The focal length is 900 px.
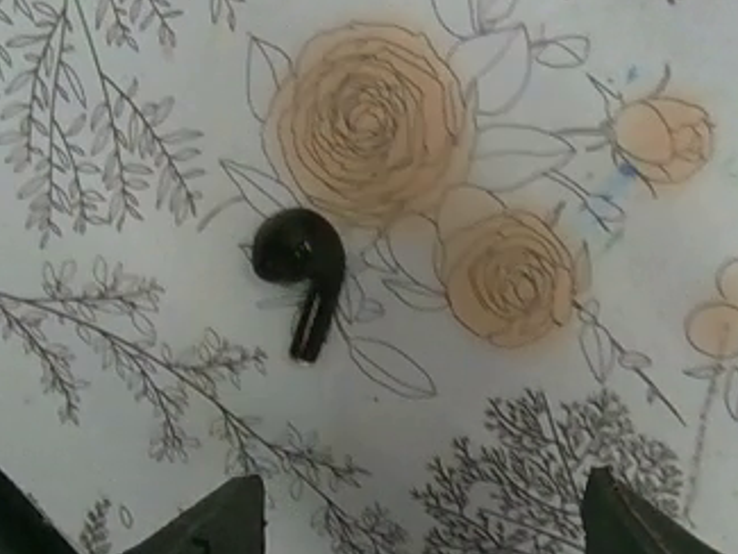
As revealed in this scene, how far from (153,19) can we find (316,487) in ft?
0.332

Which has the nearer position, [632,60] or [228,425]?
[632,60]

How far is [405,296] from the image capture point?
183 mm

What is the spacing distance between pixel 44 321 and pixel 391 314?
7.6cm

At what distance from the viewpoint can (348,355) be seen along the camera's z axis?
0.187 meters

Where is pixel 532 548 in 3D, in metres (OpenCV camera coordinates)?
(0.035, 0.058, 0.183)

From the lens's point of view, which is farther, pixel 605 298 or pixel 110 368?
pixel 110 368

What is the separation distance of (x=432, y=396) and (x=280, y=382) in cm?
3.3

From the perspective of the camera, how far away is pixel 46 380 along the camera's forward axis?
200mm

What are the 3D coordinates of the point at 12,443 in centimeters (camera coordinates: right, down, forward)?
(-8.0, 3.8, 20.3)

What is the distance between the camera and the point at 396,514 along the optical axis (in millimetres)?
188

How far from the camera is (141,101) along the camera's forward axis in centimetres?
19.0

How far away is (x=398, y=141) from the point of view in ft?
0.594

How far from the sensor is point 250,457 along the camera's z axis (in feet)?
0.632

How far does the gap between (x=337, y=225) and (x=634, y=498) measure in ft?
0.282

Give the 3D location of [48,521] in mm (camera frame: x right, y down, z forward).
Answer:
(-73, 56, 204)

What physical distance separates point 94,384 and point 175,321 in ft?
0.080

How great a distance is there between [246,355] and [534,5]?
9.0 centimetres

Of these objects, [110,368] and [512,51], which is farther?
[110,368]

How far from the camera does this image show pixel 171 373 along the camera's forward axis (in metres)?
0.194

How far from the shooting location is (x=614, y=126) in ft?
0.567
